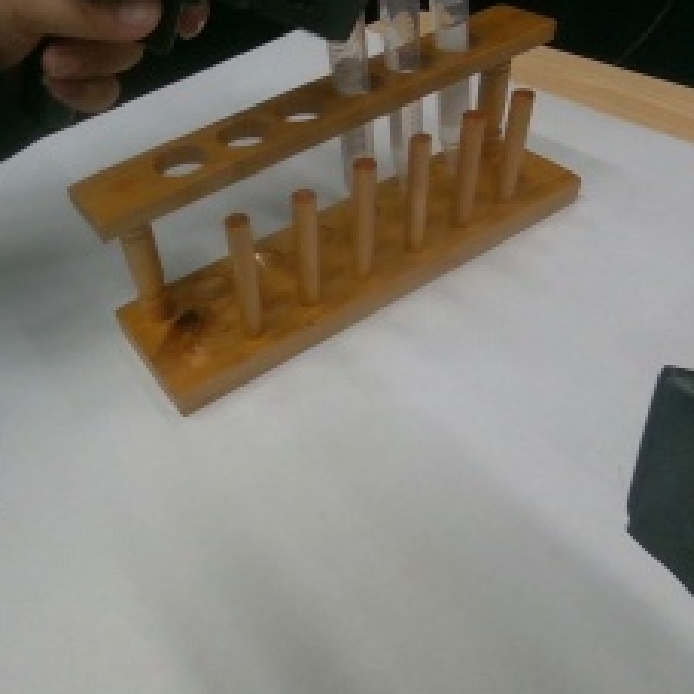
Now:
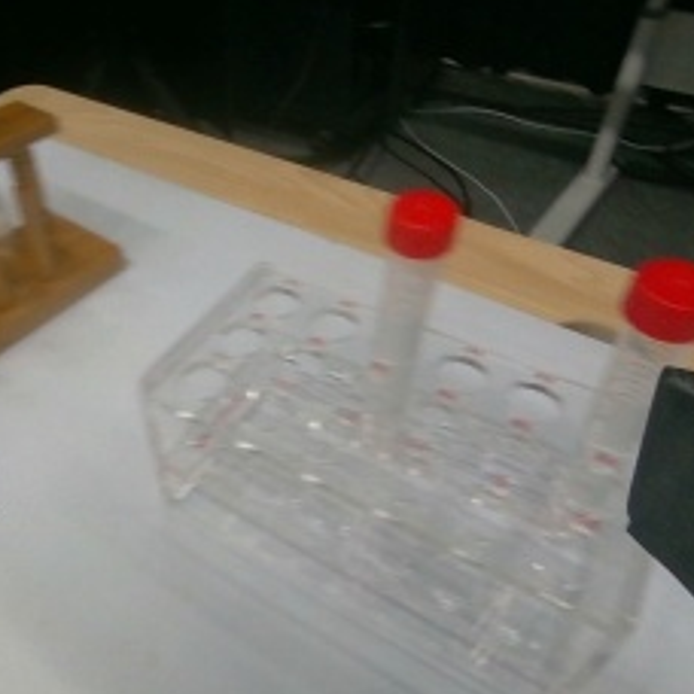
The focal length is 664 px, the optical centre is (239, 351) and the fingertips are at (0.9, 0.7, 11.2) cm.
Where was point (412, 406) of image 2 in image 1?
out of view
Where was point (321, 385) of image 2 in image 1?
out of view
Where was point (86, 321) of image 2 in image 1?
[541, 249]
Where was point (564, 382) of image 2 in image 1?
out of view
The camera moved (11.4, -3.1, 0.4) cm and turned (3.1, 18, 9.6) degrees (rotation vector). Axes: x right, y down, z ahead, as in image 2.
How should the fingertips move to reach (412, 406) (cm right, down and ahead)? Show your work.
Match in image 1: out of view, so can't triangulate
Estimated depth ≈ 21.3 cm
Right of the camera = (x - centre x) * depth / focal length = (412 - 239) * 21.3 / 664 = 5.5 cm
Down from the camera = (y - centre y) * depth / focal length = (406 - 351) * 21.3 / 664 = 1.8 cm
Offset = (right, down, depth) - fingertips = (5.5, 1.8, 21.3) - (0.9, 0.7, 11.2) = (4.6, 1.1, 10.1) cm
Would closing now pinch that exact spot? no
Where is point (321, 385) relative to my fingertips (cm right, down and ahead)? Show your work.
Match in image 1: out of view, so can't triangulate
Estimated depth ≈ 22.2 cm
Right of the camera = (x - centre x) * depth / focal length = (321 - 239) * 22.2 / 664 = 2.7 cm
Down from the camera = (y - centre y) * depth / focal length = (385 - 351) * 22.2 / 664 = 1.1 cm
Offset = (right, down, depth) - fingertips = (2.7, 1.1, 22.2) - (0.9, 0.7, 11.2) = (1.8, 0.4, 11.0) cm
Would closing now pinch that exact spot? no
